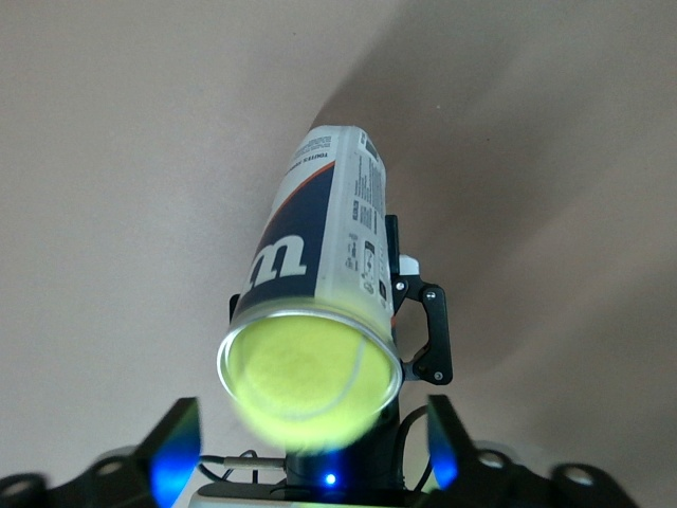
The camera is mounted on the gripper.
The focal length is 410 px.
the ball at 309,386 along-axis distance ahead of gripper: 0.5 centimeters
